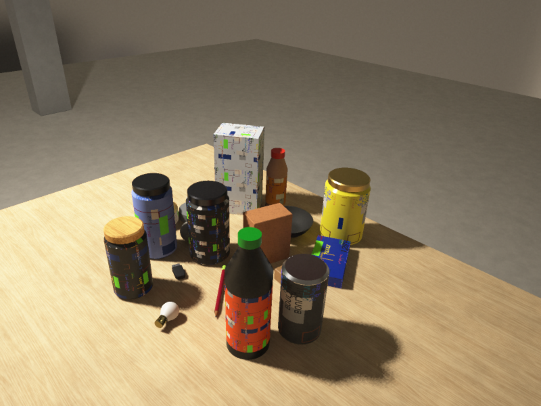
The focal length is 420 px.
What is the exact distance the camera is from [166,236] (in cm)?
75.6

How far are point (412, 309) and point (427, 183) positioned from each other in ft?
6.46

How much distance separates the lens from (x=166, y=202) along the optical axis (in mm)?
726

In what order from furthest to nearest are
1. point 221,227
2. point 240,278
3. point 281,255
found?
point 281,255, point 221,227, point 240,278

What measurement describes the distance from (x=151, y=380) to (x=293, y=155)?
2.31 m

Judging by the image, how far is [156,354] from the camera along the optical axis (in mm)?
594

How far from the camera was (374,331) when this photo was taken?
64.5 centimetres

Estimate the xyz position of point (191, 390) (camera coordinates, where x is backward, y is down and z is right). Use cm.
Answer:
(-54.7, 24.3, -10.3)

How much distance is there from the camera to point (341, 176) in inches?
31.23

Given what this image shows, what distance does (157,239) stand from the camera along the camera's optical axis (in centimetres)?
75.0

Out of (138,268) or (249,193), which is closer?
(138,268)

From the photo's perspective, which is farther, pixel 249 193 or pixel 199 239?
pixel 249 193

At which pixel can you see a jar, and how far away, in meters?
[345,204], 0.780 meters

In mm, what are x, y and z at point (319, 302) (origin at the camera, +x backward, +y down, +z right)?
(-581, 138, 68)

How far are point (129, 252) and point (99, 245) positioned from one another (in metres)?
0.21

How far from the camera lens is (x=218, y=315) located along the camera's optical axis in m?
0.66

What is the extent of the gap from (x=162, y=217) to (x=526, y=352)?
60.9 centimetres

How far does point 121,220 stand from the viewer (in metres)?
0.66

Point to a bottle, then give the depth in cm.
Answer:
(276, 178), 89.6 cm
